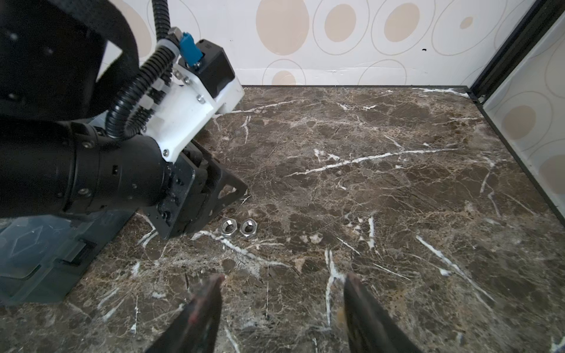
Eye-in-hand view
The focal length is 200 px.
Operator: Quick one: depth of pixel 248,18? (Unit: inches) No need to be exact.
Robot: 15
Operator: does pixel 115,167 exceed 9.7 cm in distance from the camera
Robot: yes
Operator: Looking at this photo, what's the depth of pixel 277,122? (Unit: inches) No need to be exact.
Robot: 15
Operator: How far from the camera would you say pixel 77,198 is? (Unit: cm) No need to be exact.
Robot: 12
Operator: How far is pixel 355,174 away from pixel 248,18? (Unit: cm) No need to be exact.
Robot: 35
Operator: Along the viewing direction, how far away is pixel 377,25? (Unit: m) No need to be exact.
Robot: 0.38
